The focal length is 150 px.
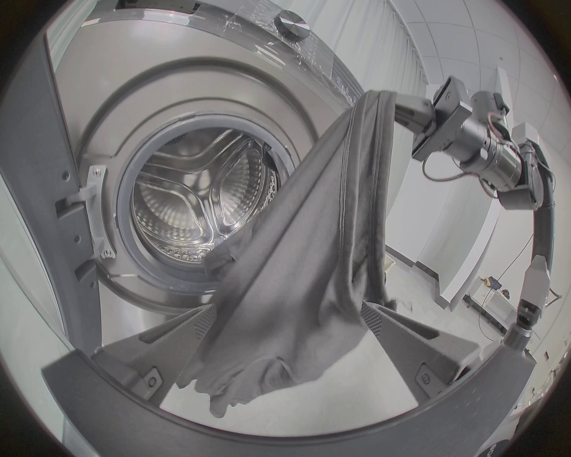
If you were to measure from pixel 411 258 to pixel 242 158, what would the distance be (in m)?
2.458

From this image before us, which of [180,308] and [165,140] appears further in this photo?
[180,308]

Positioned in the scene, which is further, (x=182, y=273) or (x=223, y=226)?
(x=223, y=226)

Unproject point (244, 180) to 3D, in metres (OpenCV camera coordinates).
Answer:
(-0.154, -0.176, 0.552)

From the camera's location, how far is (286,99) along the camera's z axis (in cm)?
20.0

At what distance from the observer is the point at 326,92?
0.221 metres

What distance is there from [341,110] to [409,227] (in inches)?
90.12

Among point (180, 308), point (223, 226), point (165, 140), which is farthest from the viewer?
point (223, 226)

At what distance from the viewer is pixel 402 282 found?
1.284 meters

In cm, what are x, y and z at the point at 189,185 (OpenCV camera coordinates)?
(-29.5, -12.8, 41.8)

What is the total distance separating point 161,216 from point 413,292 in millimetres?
1890

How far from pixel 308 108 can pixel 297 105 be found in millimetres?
22

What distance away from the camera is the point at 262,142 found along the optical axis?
0.226 m

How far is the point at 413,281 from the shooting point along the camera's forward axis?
1.364m

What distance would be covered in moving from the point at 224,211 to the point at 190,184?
0.157 metres

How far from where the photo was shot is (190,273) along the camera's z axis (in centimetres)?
28.7

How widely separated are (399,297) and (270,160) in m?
1.410

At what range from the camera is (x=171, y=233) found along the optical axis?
1.426ft

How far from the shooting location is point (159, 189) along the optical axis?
37.5cm

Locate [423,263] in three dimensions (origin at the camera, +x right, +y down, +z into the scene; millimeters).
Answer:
(2052, 528, 1783)

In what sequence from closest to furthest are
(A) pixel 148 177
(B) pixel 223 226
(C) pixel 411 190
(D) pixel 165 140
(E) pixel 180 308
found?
1. (D) pixel 165 140
2. (E) pixel 180 308
3. (A) pixel 148 177
4. (B) pixel 223 226
5. (C) pixel 411 190

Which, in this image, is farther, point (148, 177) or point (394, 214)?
point (394, 214)

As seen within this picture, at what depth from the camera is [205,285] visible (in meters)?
0.281
